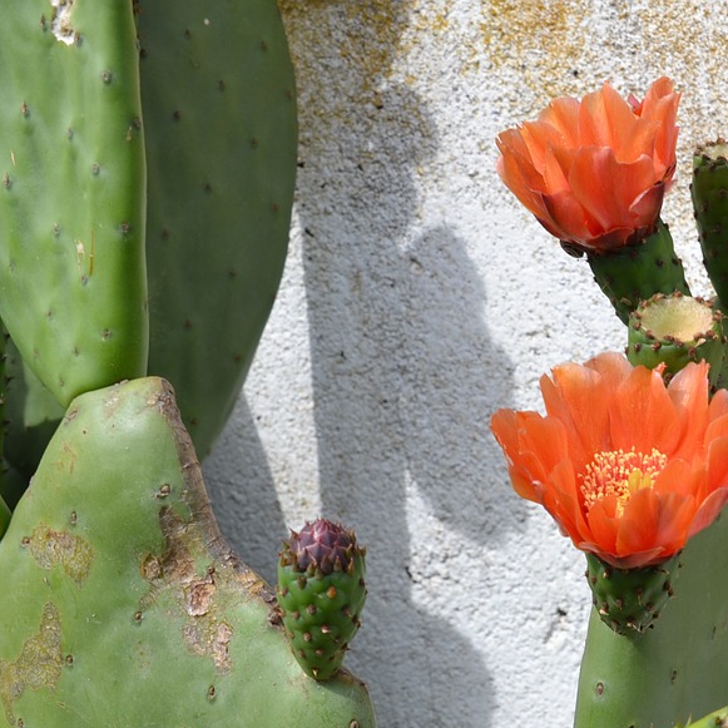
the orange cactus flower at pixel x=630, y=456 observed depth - 615 mm
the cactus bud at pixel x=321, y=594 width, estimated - 26 mm
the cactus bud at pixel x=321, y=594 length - 48 mm
